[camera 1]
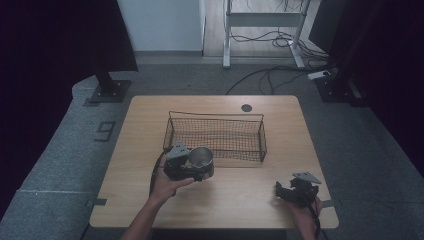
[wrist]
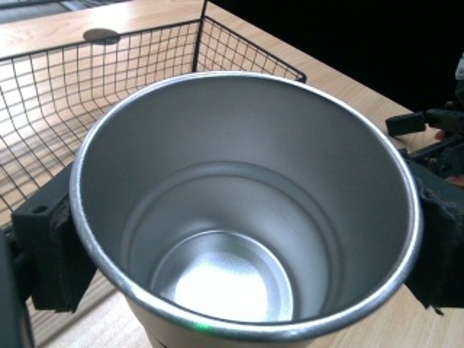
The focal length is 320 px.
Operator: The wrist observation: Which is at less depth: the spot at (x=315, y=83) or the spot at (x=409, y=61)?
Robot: The spot at (x=315, y=83).
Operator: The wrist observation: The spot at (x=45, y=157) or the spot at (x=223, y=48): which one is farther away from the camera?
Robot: The spot at (x=223, y=48).
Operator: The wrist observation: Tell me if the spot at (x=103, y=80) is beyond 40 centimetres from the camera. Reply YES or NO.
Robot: NO.
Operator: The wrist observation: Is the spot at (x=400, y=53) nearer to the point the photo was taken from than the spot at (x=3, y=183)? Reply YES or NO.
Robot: NO.
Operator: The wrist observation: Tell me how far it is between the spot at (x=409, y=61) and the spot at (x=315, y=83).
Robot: 47.7 centimetres.
